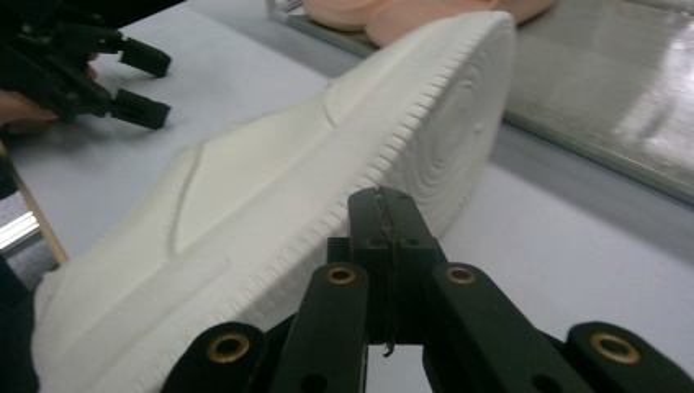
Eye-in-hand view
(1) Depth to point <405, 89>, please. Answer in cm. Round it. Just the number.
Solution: 15
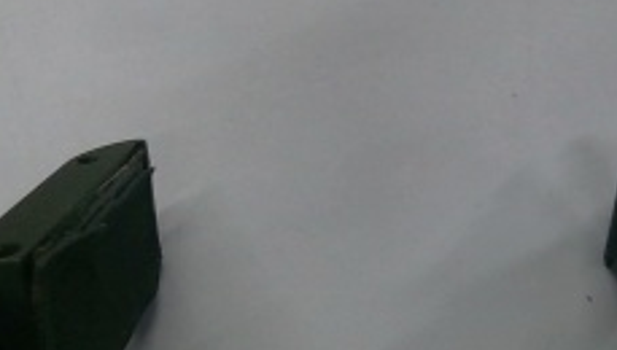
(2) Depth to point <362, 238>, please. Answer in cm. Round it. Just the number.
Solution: 11
